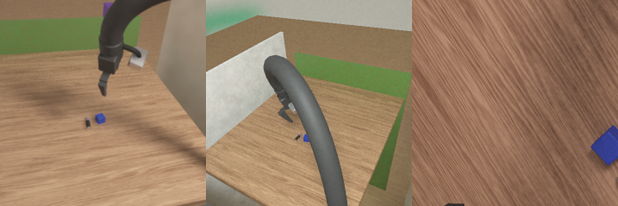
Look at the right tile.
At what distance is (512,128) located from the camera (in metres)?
0.363

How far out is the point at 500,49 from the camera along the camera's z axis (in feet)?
1.150

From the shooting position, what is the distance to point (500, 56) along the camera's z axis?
35.2 centimetres

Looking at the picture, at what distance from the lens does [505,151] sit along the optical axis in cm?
37.7

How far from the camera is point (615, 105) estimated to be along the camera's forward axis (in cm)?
28.9
